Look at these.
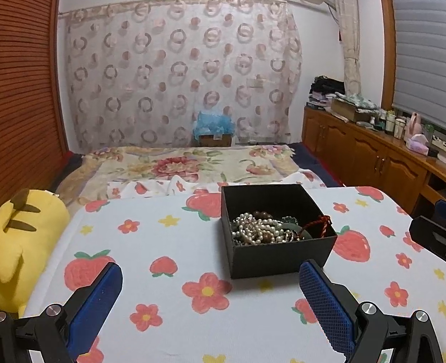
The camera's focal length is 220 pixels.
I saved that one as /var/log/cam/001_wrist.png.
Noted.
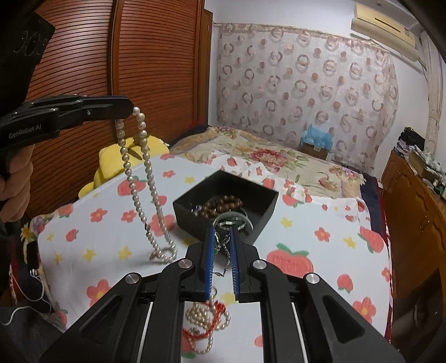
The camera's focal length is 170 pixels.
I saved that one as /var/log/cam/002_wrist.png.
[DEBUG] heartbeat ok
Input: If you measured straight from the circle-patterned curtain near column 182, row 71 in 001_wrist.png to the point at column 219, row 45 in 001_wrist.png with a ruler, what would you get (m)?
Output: 0.43
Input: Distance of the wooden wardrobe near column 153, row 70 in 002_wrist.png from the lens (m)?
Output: 0.82
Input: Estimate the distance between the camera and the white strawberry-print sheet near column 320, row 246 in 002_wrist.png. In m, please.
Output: 0.26
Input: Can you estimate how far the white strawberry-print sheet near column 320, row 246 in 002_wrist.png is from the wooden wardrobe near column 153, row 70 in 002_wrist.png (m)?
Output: 1.17
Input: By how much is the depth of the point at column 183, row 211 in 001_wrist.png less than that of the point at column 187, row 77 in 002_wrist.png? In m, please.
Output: 0.73
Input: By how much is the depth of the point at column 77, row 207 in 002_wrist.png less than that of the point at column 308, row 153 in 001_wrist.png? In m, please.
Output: 1.11
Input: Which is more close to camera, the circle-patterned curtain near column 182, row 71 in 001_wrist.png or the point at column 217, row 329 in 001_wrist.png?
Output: point at column 217, row 329 in 001_wrist.png
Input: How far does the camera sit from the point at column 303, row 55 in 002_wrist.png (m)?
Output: 1.33
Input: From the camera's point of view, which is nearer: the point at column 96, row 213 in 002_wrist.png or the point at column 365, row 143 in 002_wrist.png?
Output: point at column 96, row 213 in 002_wrist.png
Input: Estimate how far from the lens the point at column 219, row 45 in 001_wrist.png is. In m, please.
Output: 1.80
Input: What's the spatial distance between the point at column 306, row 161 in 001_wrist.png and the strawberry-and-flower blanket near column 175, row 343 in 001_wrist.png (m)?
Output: 1.32
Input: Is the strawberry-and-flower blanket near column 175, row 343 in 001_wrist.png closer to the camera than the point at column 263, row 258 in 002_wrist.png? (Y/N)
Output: Y
